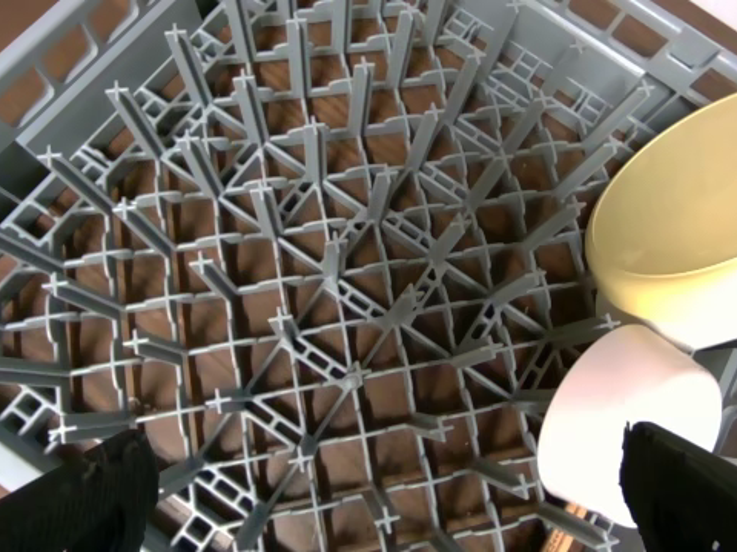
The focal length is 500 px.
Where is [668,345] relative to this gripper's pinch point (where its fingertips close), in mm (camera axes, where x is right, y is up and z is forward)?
(172, -7, 186)

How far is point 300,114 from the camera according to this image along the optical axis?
1.350ft

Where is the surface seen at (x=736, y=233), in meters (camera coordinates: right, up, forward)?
(0.193, 0.022, 0.253)

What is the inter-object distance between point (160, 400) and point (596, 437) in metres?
0.28

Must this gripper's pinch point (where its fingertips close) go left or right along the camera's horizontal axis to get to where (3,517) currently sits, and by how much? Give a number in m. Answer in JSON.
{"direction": "left", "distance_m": 0.047}

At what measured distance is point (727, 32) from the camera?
1.538 ft

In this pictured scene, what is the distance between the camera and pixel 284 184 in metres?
0.39

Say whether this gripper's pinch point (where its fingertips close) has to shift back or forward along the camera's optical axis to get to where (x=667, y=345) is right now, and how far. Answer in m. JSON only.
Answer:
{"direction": "forward", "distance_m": 0.185}

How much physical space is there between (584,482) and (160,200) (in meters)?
0.34

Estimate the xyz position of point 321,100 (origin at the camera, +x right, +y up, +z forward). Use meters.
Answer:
(-0.039, 0.146, 0.416)

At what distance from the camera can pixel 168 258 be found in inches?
14.40

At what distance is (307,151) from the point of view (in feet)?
1.15

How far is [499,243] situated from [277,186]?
6.98 inches

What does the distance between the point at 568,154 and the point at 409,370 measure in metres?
0.23

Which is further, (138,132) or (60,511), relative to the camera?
(138,132)

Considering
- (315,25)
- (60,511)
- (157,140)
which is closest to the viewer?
(60,511)

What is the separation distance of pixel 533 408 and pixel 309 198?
0.734 feet

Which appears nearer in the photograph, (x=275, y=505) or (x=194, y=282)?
(x=275, y=505)

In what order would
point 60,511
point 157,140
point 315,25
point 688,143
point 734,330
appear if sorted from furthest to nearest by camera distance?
point 315,25 > point 157,140 > point 688,143 > point 734,330 > point 60,511

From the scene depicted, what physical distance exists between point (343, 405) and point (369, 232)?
0.13m

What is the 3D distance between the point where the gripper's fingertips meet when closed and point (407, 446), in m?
0.27

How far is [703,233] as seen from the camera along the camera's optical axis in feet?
0.89

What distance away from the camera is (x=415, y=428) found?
0.34 m

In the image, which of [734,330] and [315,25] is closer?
[734,330]

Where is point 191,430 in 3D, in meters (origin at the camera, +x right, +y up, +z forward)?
(-0.121, -0.105, 0.343)

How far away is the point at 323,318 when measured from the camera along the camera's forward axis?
1.213ft

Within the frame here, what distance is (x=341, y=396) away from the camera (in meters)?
0.35
